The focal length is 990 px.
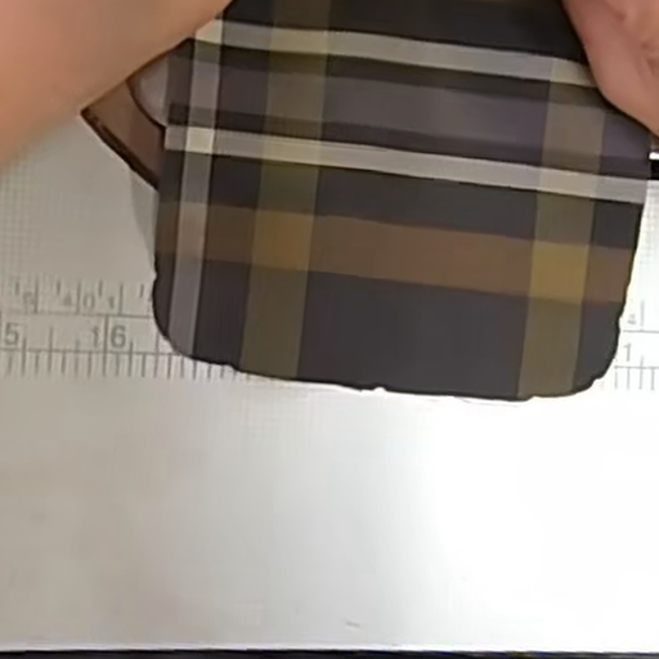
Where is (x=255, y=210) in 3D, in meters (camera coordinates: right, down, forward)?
(-0.018, -0.029, 0.241)

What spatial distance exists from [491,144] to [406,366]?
0.059 m

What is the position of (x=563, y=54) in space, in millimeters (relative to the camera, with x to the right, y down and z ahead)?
(57, -66, 233)

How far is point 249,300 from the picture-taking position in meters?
0.245

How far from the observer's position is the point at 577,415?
0.252 metres

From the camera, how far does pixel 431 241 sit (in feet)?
0.810

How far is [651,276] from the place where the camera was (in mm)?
247

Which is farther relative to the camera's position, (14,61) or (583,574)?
(583,574)

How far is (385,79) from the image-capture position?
0.238 metres

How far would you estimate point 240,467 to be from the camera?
0.250 meters

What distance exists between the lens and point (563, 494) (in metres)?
0.253

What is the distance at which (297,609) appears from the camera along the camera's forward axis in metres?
0.252

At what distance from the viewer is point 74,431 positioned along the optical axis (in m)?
0.246

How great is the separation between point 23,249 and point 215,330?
5.0 cm

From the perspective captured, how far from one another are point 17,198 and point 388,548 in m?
0.125

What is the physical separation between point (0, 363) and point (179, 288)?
0.046 m

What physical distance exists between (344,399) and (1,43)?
115 mm

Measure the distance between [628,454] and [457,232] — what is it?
0.232ft

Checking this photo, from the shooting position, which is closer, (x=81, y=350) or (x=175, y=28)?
(x=175, y=28)

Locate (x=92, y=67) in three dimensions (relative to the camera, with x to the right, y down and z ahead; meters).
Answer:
(-0.050, -0.055, 0.204)

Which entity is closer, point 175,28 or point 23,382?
point 175,28
